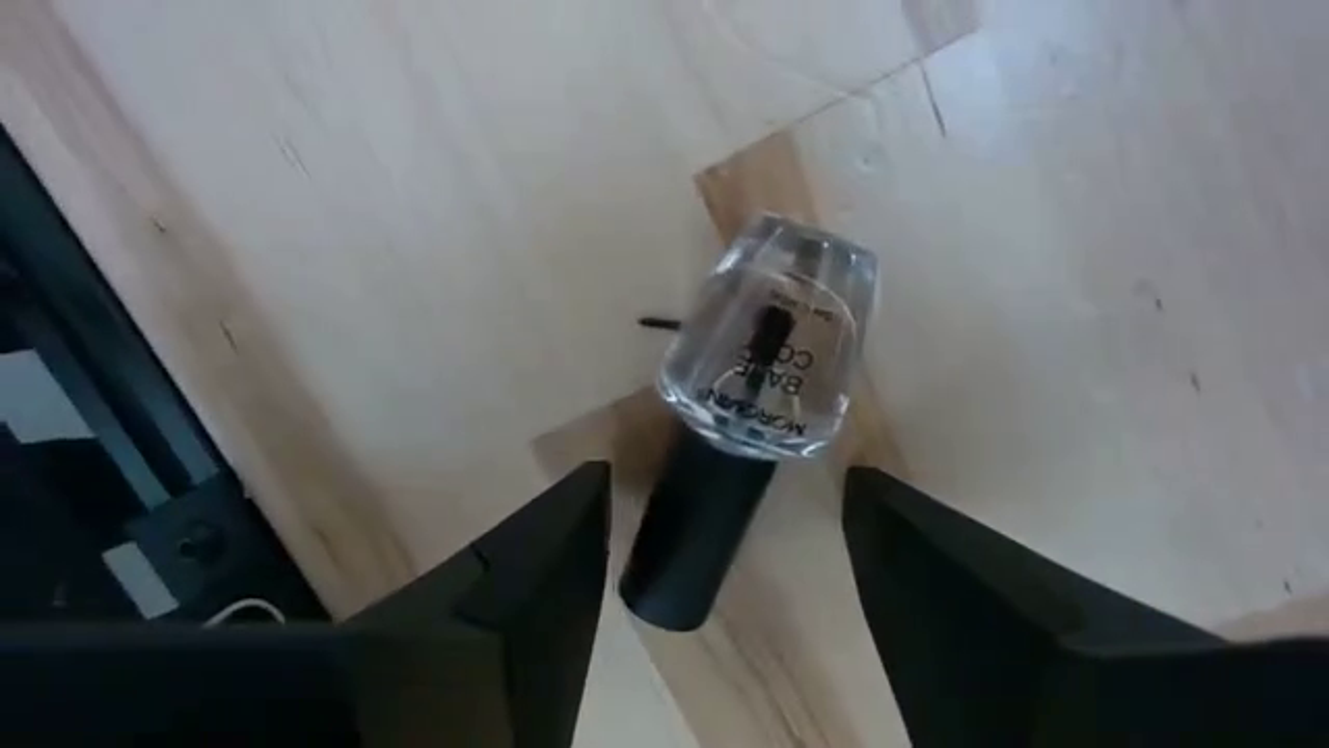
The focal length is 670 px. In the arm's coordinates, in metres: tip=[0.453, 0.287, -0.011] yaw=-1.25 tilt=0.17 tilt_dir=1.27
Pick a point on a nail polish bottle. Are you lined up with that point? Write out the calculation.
Nail polish bottle: at (752, 395)
Going straight down, the gripper lands at: (731, 490)
Offset right in the image: about 0.003 m
Offset up in the image: about 0.022 m
Image right, in the arm's axes = (cos(yaw), sin(yaw)) = (cos(-1.25), sin(-1.25)) = (0.315, -0.949)
Image up, in the arm's axes = (-sin(yaw), cos(yaw)) = (0.949, 0.315)
Move = offset right * image right + offset up * image up = 0.003 * (0.315, -0.949) + 0.022 * (0.949, 0.315) = (0.022, 0.004) m
Target = tip + move = (0.453, 0.287) + (0.022, 0.004) = (0.475, 0.291) m
Length of the move = sqrt(0.022^2 + 0.004^2) = 0.022 m
Lined up (within 0.02 m)? 0.022 >= 0.02, so no
